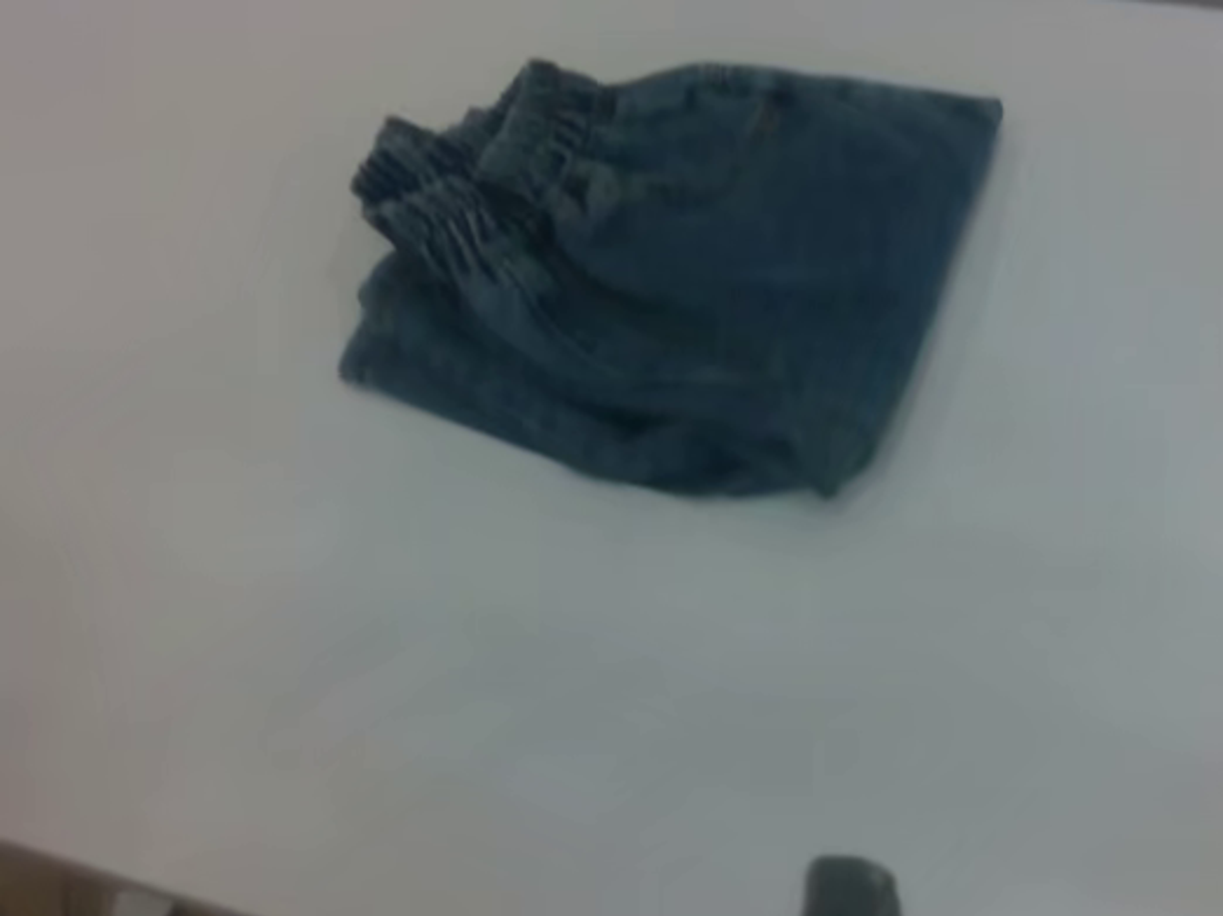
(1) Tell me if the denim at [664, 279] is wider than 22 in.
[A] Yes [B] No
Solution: [B] No
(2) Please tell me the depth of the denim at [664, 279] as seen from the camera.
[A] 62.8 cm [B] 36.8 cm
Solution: [A] 62.8 cm
